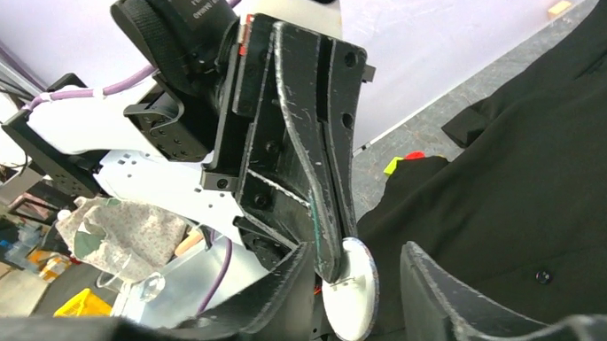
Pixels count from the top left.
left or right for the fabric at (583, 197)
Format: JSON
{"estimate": "right"}
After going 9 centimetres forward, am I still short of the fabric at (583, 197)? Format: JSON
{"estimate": true}
